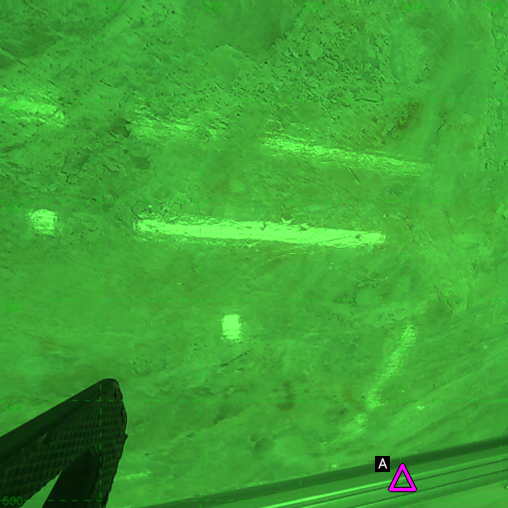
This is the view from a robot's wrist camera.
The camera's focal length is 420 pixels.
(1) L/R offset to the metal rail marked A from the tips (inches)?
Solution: My estimate is 3.1 inches to the right.
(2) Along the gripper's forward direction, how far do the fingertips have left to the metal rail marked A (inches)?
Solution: 7.3 inches from the fingertips.
